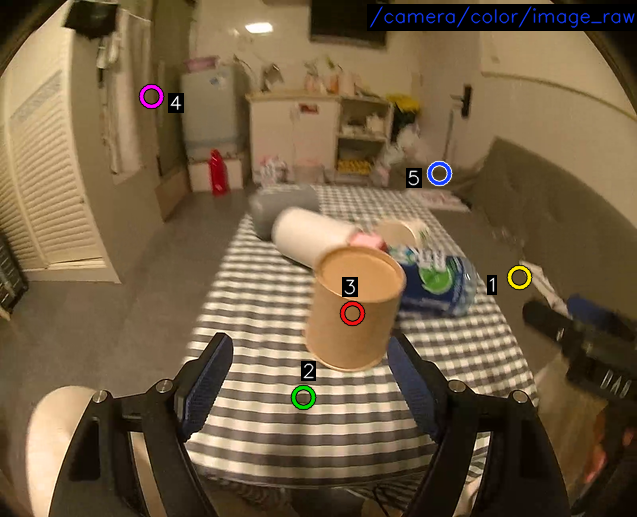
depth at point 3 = 17.1 cm
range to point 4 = 92.3 cm
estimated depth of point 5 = 111.4 cm
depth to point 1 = 63.8 cm
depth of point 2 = 18.7 cm
